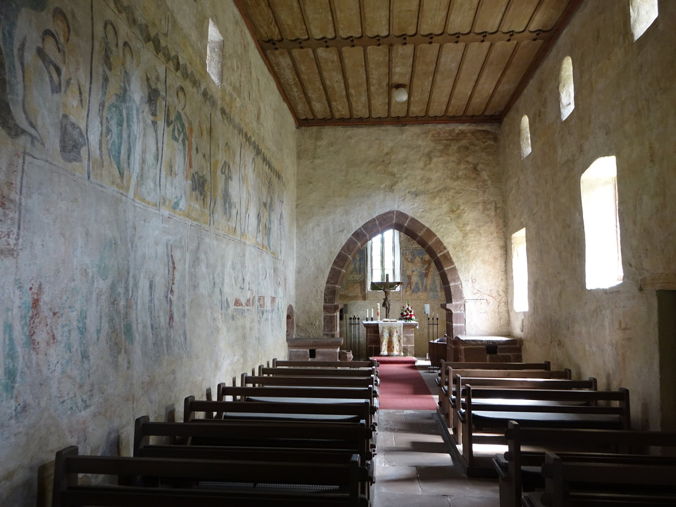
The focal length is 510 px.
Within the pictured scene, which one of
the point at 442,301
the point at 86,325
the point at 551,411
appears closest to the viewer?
the point at 86,325

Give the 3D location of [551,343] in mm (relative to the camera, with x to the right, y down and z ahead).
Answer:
(3244, 1372, 7668)

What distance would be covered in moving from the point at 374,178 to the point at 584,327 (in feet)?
18.1

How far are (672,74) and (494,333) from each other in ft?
22.3

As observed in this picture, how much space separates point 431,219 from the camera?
1054cm

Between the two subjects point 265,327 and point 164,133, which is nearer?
point 164,133

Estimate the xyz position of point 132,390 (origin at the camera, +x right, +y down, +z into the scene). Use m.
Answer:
(-1.43, 0.95, 3.51)

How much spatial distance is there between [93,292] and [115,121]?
3.78ft

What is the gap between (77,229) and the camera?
2891mm

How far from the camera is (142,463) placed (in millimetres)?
2523

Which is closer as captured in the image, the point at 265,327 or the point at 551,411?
the point at 551,411

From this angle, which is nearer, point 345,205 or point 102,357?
point 102,357

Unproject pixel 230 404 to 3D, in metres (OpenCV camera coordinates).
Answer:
(-0.89, 1.24, 4.17)

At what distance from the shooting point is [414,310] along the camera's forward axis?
64.0ft

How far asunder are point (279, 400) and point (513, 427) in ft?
10.4

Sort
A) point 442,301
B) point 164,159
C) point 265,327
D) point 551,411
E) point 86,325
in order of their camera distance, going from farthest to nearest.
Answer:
point 442,301 > point 265,327 > point 551,411 > point 164,159 > point 86,325

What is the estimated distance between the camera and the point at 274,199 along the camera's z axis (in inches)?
327

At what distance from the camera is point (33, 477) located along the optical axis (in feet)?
8.18

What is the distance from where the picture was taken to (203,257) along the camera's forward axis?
16.1 feet

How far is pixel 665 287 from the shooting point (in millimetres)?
4434

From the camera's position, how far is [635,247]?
4980 millimetres

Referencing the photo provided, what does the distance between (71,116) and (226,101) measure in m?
3.11

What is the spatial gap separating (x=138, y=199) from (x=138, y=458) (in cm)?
186
